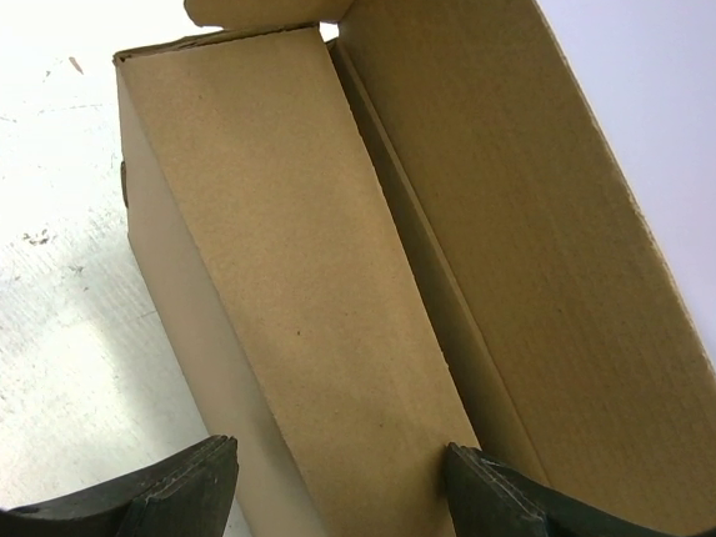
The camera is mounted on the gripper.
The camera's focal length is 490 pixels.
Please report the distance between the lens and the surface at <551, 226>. Around 113 millimetres.
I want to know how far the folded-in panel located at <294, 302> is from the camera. Maybe 119 millimetres.
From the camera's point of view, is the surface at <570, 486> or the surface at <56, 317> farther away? The surface at <56, 317>, by depth.
